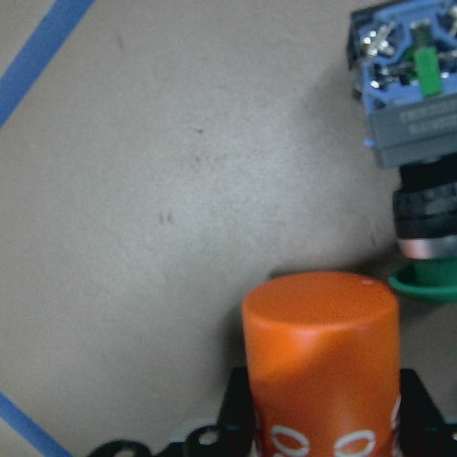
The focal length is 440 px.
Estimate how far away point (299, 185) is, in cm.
14.6
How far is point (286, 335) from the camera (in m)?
0.12
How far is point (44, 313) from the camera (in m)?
0.17
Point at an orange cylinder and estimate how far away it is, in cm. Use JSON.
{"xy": [321, 330], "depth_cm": 11.5}
